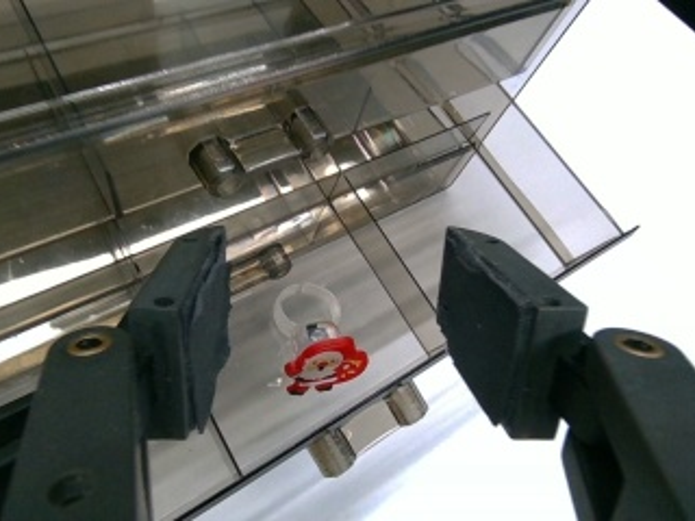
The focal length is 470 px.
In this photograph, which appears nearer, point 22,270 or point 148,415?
point 148,415

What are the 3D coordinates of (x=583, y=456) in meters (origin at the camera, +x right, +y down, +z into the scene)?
(0.034, 0.028, 0.071)

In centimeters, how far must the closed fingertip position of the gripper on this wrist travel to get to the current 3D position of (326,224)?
9.7

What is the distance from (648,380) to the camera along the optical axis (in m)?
0.07

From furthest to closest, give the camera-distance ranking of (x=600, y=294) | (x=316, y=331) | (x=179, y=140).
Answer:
(x=600, y=294), (x=316, y=331), (x=179, y=140)

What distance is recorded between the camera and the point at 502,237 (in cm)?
23.5

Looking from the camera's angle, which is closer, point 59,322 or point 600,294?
point 59,322

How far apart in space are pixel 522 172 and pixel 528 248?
0.06 metres

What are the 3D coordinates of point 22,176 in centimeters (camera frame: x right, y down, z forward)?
(-6.1, -1.6, 8.2)

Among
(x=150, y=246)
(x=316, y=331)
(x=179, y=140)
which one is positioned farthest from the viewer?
(x=150, y=246)

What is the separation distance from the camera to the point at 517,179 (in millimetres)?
189

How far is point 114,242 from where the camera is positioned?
17.7 centimetres

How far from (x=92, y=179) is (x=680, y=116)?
0.36m

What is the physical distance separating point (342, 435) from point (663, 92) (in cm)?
33.3

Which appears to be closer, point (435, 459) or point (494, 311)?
point (494, 311)

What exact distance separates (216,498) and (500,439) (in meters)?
0.12

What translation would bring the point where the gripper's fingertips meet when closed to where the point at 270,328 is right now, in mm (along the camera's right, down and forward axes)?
(-29, 24, 69)

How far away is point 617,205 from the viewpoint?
0.874ft

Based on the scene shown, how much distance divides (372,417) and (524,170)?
11.3 centimetres

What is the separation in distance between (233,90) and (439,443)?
0.14 meters

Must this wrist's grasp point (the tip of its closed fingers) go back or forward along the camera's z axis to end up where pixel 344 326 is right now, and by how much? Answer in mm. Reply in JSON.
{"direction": "forward", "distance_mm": 78}

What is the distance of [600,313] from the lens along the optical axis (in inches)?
8.99

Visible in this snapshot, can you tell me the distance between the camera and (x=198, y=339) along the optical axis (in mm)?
80

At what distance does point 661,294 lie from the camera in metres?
0.24

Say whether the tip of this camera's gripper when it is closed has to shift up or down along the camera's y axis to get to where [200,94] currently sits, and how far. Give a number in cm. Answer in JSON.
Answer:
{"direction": "up", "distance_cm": 3.6}

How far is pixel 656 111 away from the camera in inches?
12.47

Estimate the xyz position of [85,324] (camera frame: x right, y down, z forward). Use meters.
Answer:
(-0.095, 0.023, 0.163)
